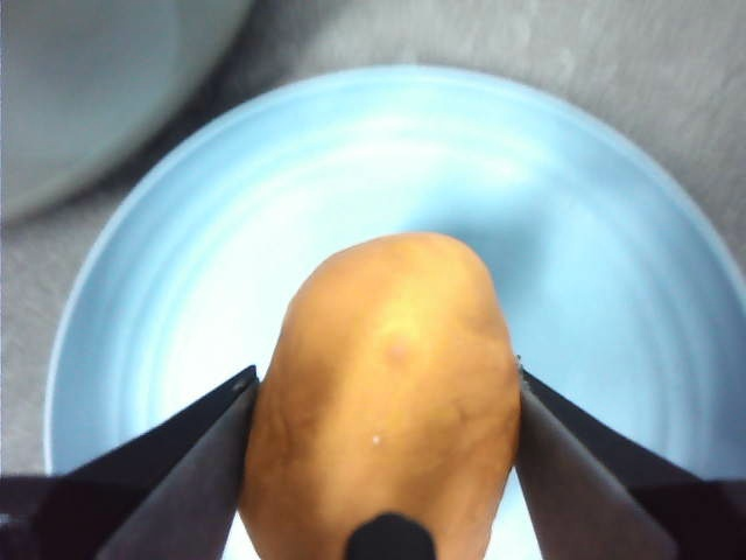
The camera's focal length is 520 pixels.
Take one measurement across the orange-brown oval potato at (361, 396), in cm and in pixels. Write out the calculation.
Actual size ~ 5.3 cm
Opposite edges: (258, 396), (519, 396)
Size in pixels = 519 - 258 = 261 px
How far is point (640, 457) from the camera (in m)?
0.089
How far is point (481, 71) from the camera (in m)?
0.180
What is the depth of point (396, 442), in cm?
8.6
